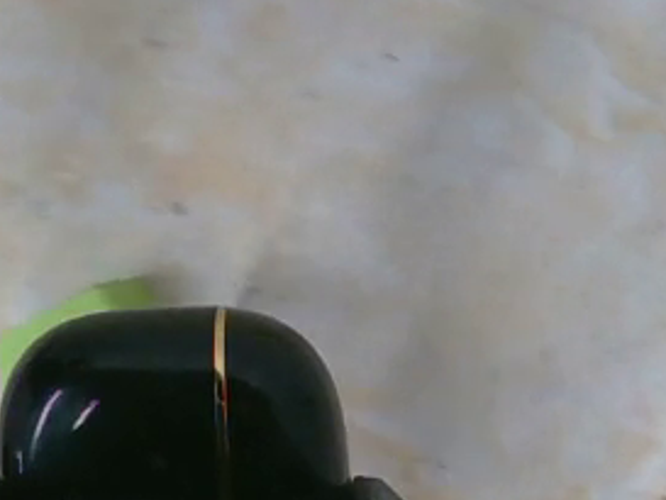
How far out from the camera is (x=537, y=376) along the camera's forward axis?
201 millimetres

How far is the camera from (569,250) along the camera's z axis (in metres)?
0.20

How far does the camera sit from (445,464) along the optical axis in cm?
20.3

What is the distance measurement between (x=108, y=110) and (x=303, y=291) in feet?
0.17

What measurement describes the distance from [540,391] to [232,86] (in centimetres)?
8.2

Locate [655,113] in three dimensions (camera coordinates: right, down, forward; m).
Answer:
(0.057, -0.024, 0.198)

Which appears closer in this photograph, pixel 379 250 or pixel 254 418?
pixel 254 418

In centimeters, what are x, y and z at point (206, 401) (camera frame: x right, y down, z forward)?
(-1.5, 1.8, 12.2)

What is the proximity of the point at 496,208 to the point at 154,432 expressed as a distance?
99 mm

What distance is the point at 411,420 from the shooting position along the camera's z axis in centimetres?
20.4

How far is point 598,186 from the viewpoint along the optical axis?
0.654 ft

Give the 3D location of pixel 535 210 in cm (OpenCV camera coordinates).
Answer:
(3.6, -0.7, 20.1)

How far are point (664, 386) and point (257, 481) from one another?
10.2 cm

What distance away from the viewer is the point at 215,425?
0.401 feet

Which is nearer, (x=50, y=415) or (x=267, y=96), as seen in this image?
(x=50, y=415)

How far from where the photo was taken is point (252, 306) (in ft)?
0.68

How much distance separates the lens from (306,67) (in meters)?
0.21

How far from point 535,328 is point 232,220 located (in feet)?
0.20

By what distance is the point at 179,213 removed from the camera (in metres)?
0.21

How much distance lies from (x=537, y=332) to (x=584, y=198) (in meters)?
0.03

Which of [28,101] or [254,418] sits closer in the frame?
[254,418]
